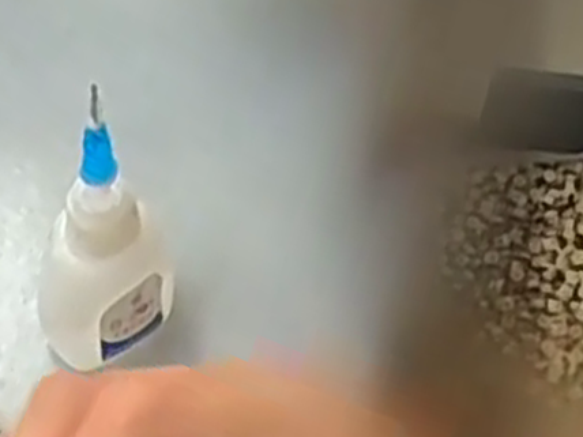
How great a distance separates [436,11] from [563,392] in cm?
40.3

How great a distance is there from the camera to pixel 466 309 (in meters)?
1.019

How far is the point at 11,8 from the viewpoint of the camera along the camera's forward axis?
13.61 inches

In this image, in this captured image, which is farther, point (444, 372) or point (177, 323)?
point (444, 372)

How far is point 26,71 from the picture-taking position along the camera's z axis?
333mm

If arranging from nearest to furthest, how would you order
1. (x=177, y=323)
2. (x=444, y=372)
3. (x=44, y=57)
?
(x=177, y=323)
(x=44, y=57)
(x=444, y=372)

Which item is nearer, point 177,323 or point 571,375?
point 177,323

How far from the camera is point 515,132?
3.549ft

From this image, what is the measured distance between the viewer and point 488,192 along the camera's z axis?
43.08 inches

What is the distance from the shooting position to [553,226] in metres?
1.075

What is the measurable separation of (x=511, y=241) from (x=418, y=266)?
10.3 cm

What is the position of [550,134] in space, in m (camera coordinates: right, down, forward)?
(0.255, -0.084, 1.069)

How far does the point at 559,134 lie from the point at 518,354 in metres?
0.227

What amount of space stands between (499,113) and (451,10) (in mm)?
338

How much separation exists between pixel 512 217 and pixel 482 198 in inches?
1.38

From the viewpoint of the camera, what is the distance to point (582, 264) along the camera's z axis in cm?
104.5

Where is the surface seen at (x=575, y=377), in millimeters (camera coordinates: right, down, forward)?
(253, 142, 981)

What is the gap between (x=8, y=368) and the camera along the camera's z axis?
28.1cm

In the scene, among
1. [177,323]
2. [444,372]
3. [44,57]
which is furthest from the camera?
[444,372]

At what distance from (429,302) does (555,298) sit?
118 millimetres

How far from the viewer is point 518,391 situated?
970 millimetres

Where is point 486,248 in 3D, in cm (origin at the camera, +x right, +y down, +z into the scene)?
(18.8, 2.8, 105.0)
